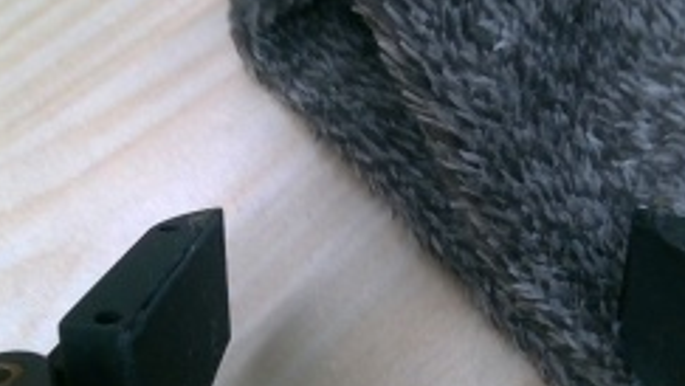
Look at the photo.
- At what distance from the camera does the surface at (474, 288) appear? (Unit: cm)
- 11.2 cm
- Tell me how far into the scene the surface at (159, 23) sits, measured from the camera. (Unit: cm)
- 14.5 cm
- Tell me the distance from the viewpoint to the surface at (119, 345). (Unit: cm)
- 6.4 cm
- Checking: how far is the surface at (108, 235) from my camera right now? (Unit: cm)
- 12.6 cm
